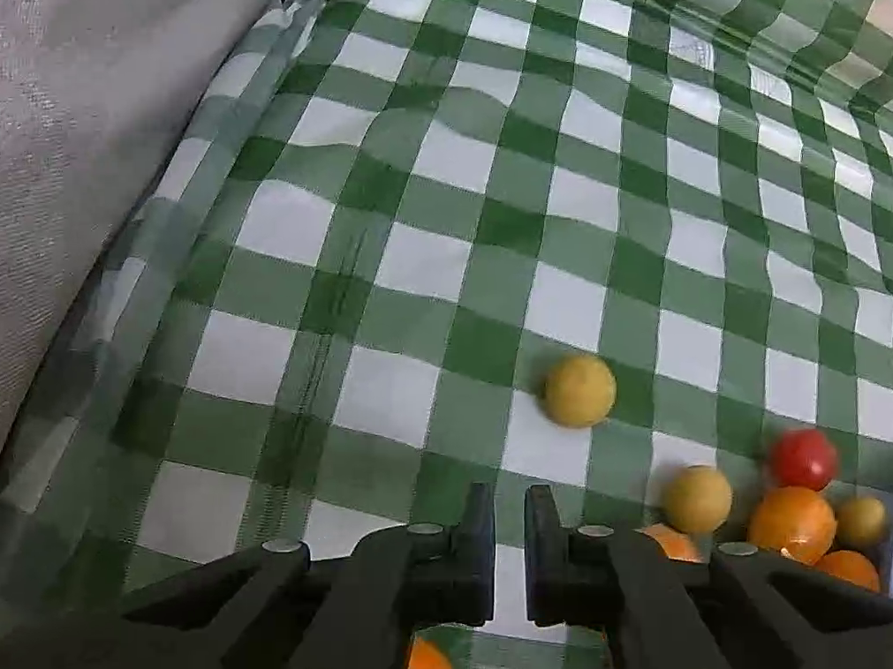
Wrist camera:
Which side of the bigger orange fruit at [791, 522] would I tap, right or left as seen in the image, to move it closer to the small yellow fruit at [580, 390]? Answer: right
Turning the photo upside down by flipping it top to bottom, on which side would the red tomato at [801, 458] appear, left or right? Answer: right
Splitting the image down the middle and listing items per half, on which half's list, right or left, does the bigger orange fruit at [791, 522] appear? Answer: right
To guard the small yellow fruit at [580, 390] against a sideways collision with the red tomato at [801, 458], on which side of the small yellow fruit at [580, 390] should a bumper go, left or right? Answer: right
